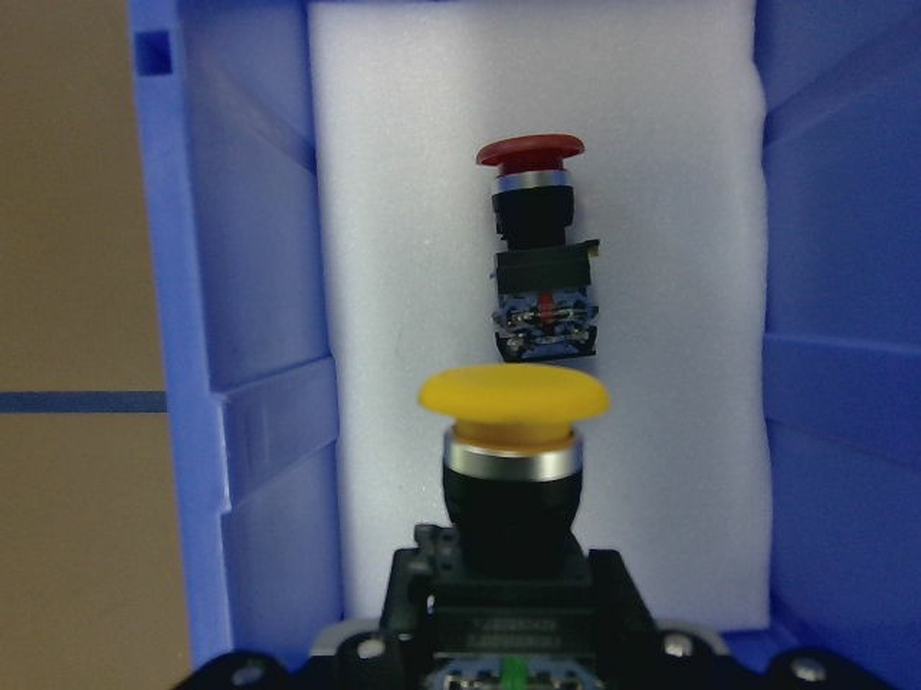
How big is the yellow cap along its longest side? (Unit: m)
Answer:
Roughly 0.042m.
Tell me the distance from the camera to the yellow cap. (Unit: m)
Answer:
Roughly 0.142m.
